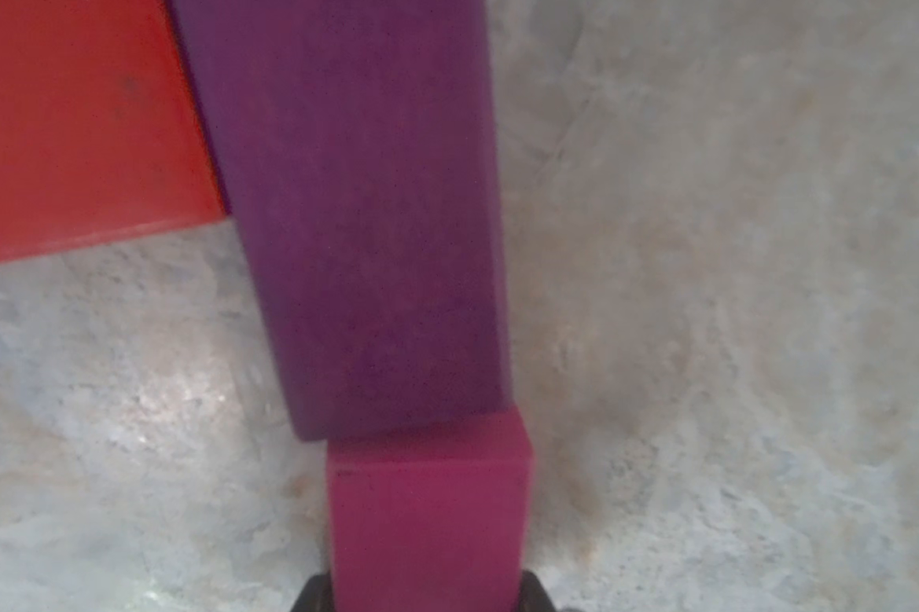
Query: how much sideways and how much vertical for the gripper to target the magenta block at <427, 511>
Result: right 0 millimeters, up 30 millimeters
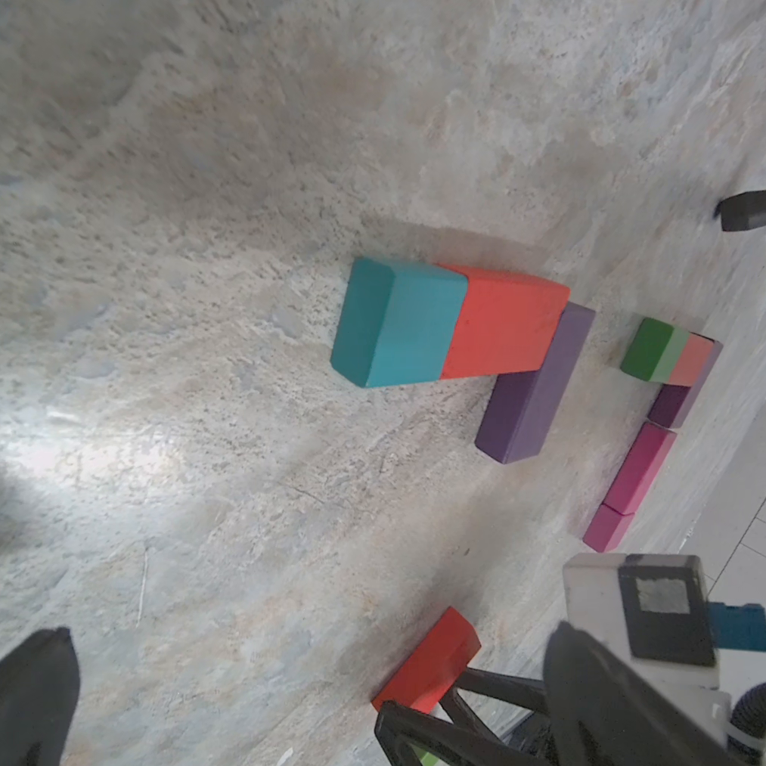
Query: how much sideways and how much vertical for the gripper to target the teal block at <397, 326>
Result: right 21 millimeters, up 38 millimeters
